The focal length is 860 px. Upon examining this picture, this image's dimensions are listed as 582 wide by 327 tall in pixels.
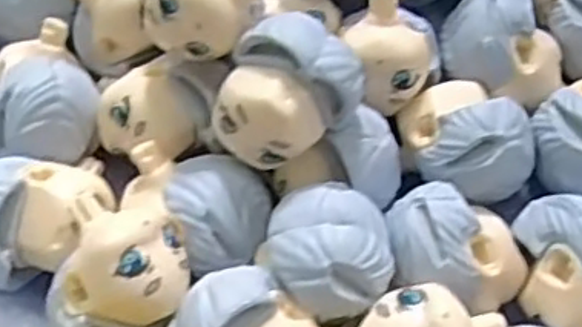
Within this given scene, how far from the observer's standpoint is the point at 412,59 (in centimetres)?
16.9

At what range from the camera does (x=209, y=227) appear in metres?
0.155

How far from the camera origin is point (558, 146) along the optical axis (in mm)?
167

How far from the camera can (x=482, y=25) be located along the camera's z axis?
0.574ft

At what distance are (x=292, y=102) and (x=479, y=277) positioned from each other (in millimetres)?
46

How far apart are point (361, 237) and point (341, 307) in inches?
0.48

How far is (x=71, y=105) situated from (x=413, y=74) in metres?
0.068

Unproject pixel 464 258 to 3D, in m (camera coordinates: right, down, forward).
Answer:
(0.031, 0.017, 0.155)

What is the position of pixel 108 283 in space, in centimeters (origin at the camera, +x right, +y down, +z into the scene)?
(-3.0, 1.9, 14.2)

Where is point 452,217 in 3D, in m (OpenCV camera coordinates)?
(0.029, 0.010, 0.156)

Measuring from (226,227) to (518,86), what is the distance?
2.69 inches

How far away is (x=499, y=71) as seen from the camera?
17.5 centimetres

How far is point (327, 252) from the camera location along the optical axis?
0.475 feet

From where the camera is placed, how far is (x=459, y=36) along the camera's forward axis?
17.8cm

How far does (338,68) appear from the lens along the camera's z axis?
0.149 meters

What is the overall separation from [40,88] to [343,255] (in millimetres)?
68

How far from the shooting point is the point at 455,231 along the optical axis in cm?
15.5
